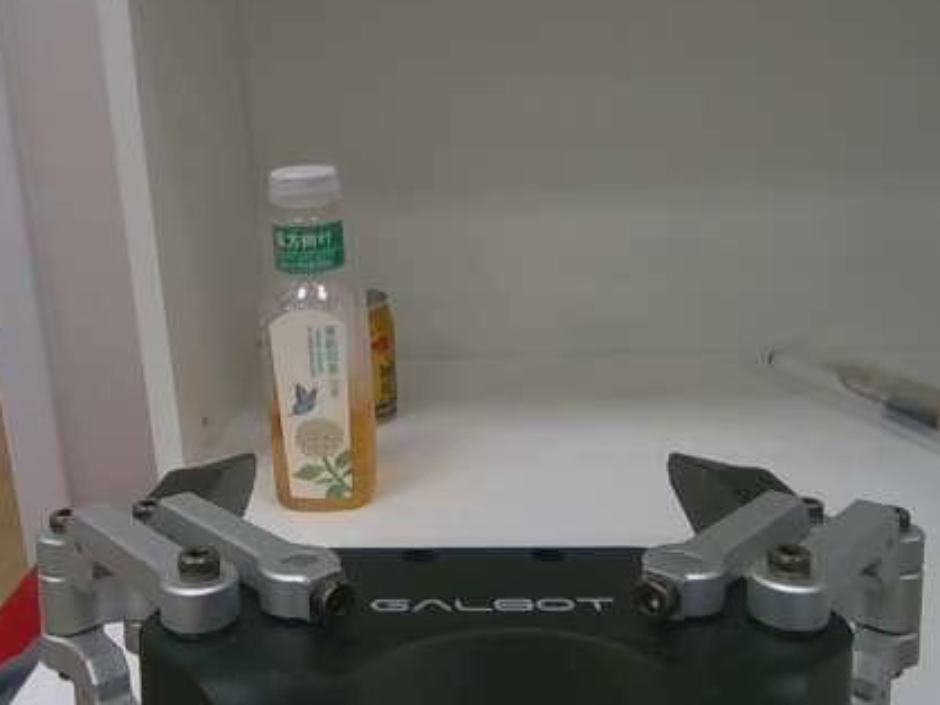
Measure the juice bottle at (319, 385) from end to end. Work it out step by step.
Actual span ≈ 20.1 cm
Edge pixels: (303, 168), (328, 508)
Span in the image = √((328 - 303)² + (508 - 168)²) = 341 px
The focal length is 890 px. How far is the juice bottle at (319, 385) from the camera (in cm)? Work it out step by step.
Depth = focal length × actual span / span in the image = 890 × 20.1 / 341 = 52.5 cm
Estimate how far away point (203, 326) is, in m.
0.604
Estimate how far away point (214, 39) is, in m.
0.643
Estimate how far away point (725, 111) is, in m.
0.711
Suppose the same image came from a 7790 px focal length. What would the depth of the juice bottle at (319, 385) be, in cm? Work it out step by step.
Depth = focal length × actual span / span in the image = 7790 × 20.1 / 341 = 459.2 cm
